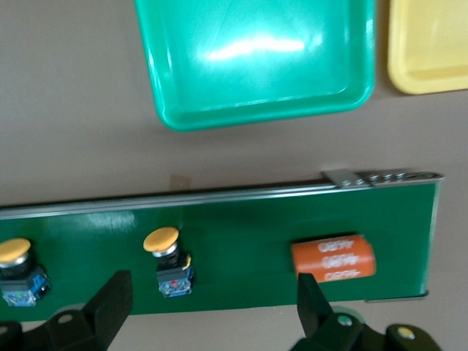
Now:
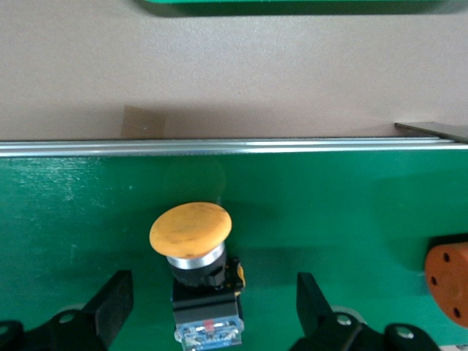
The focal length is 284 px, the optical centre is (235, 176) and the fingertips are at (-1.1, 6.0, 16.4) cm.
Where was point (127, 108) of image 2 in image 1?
[171, 175]
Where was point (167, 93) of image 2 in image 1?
[193, 165]
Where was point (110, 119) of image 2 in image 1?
[163, 181]
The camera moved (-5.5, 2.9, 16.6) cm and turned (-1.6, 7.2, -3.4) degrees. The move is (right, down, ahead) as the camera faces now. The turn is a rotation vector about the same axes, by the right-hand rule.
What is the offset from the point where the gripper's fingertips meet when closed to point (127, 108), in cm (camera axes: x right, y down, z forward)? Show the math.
Same point in image 1: (171, 175)
Lens distortion: small
Corrected for the turn = (171, 175) rotated by (1.6, -7.2, 3.4) degrees = (133, 162)
Disparity in y = 162 - 108 = 54 px
Pixels from centre = 162 - 176 = -14 px
Depth = (focal length * move down - pixels from centre * move ahead) / disparity = (284 * 2.9 - (-14) * 16.6) / 54 = (823.6 - (-232.4)) / 54 = 1056 / 54 = 19.6 cm
Right of the camera = (x - centre x) * depth / focal length = (127 - 235) * 19.6 / 284 = -7.5 cm
Down from the camera = (y - centre y) * depth / focal length = (108 - 176) * 19.6 / 284 = -4.7 cm
From the fingertips = (right, down, depth) - fingertips = (-7.5, -4.7, 19.6) - (-1.1, 6.0, 16.4) = (-6.4, -10.7, 3.2) cm
Would closing now pinch that exact spot? no
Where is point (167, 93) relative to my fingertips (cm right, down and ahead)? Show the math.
Same point in image 1: (193, 165)
Lens distortion: small
Corrected for the turn = (193, 165) rotated by (1.6, -7.2, 3.4) degrees = (157, 153)
Disparity in y = 153 - 93 = 60 px
Pixels from centre = 153 - 176 = -23 px
Depth = (focal length * move down - pixels from centre * move ahead) / disparity = (284 * 2.9 - (-23) * 16.6) / 60 = (823.6 - (-381.8)) / 60 = 1205.4 / 60 = 20.1 cm
Right of the camera = (x - centre x) * depth / focal length = (167 - 235) * 20.1 / 284 = -4.8 cm
Down from the camera = (y - centre y) * depth / focal length = (93 - 176) * 20.1 / 284 = -5.9 cm
From the fingertips = (right, down, depth) - fingertips = (-4.8, -5.9, 20.1) - (-1.1, 6.0, 16.4) = (-3.7, -11.9, 3.7) cm
Would closing now pinch that exact spot? no
